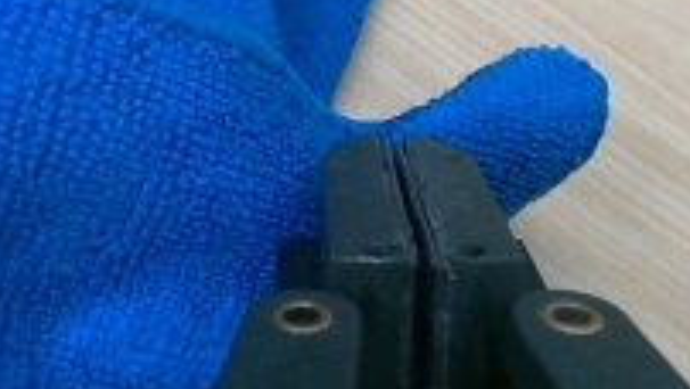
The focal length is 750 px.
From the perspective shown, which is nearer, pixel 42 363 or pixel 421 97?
pixel 42 363

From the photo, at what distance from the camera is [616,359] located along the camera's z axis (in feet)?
0.206

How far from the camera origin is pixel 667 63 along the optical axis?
0.182 metres

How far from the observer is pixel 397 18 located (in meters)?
0.185

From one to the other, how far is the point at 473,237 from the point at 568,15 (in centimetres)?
12.7

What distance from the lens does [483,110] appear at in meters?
0.113

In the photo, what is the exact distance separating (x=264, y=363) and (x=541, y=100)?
2.64 inches

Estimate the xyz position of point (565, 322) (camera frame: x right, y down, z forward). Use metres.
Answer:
(0.020, 0.012, 0.069)

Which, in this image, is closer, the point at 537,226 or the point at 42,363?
the point at 42,363

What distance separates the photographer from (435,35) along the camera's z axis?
0.601 feet

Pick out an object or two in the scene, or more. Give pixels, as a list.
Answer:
- blue cloth (32, 185)

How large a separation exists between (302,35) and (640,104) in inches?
3.23

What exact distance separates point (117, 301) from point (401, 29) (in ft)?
0.364

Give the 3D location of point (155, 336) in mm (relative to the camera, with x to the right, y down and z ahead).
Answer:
(-25, 19, 100)

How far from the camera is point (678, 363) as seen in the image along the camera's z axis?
151mm

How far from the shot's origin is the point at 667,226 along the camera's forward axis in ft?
0.535

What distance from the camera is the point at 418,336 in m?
0.079

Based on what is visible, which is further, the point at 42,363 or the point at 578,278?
the point at 578,278
